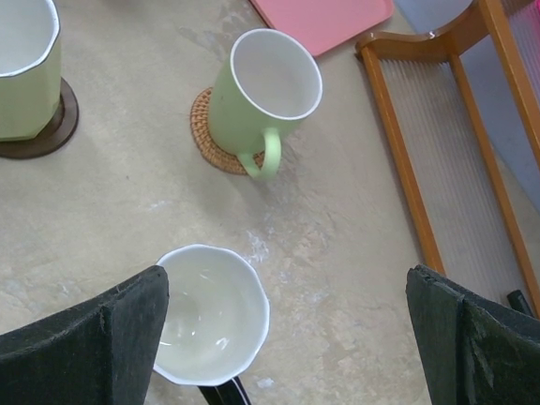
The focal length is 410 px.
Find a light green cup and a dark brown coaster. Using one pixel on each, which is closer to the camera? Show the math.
Light green cup: pixel (274, 89), depth: about 37.1 cm
Dark brown coaster: pixel (28, 149), depth: about 32.2 cm
Compare the depths: 32.2 < 37.1
Closer to the camera: dark brown coaster
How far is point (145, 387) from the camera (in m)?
0.126
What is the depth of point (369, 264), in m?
0.455
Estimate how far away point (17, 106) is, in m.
0.255
